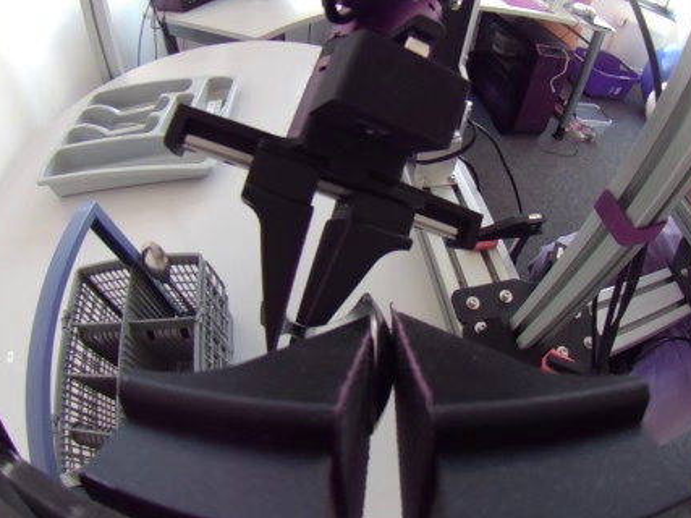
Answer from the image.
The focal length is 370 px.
Q1. How much more distant than the spot at x=314, y=292 is the spot at x=551, y=201?
A1. 129.5 centimeters

Q2. Depth estimate for the spot at x=78, y=118, please.
A2. 56.5 centimeters

Q3. How far does the organizer at pixel x=123, y=123 lie from the point of view of this shot?
A3. 61.5 centimeters

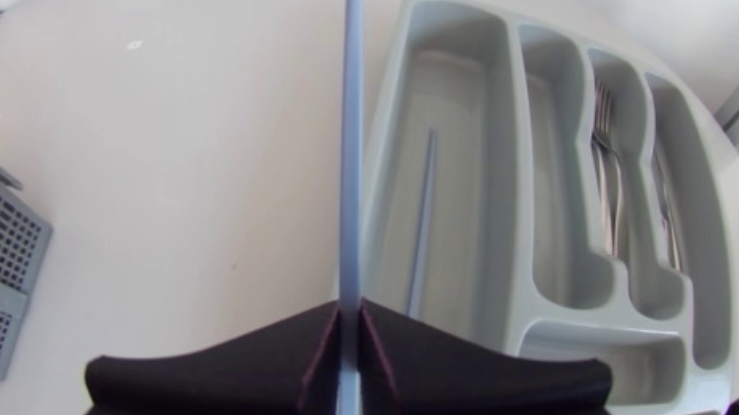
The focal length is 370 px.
Q4. Depth estimate for the tray at pixel x=473, y=88, please.
A4. 28.5 centimeters

Q5. How far does the spot at x=204, y=12 lie from the point of view of this shot?
A5. 34.1 centimeters

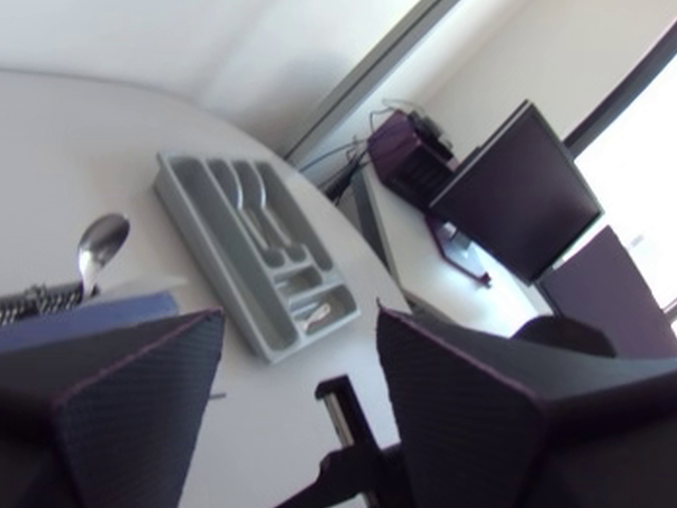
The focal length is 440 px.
Q6. Depth estimate for the grey organizer at pixel x=258, y=256, please.
A6. 65.5 centimeters

Q7. How far does the spot at x=666, y=297 lie from the point of view of this shot?
A7. 193.9 centimeters

